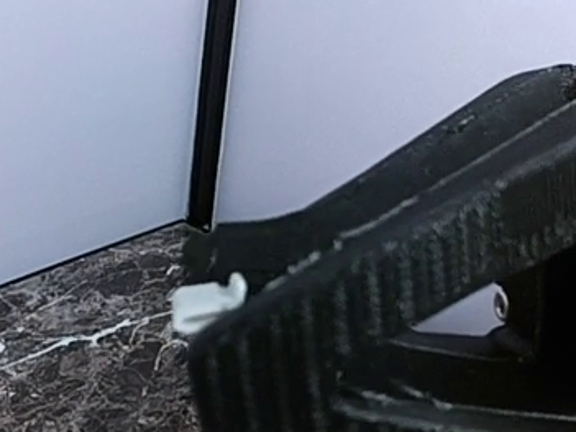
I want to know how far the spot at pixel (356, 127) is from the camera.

72.4 cm

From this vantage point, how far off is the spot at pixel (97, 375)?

49.4 cm

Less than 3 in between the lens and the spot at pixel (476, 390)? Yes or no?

no

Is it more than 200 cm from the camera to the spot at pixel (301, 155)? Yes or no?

no

